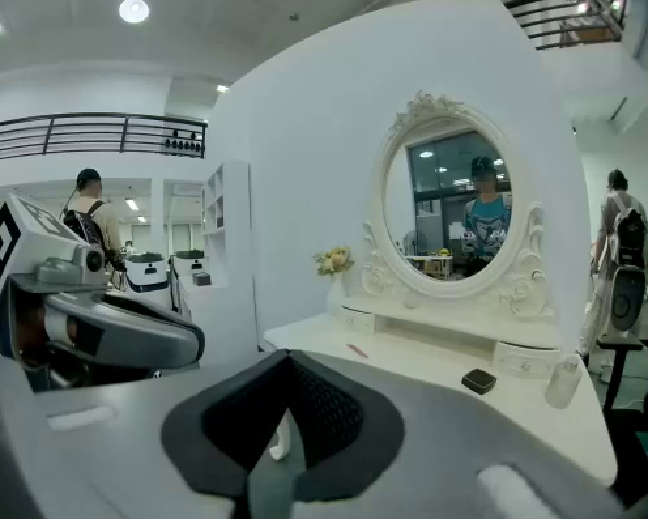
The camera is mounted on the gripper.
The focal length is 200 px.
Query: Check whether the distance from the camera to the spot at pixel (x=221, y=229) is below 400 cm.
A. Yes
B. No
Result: A
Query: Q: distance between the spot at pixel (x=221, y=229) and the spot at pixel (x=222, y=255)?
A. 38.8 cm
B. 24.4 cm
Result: B
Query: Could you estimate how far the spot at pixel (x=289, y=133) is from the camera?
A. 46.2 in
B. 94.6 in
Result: A
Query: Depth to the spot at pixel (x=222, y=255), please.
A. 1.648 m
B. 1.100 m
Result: A
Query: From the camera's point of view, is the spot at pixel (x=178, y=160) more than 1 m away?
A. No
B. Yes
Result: B
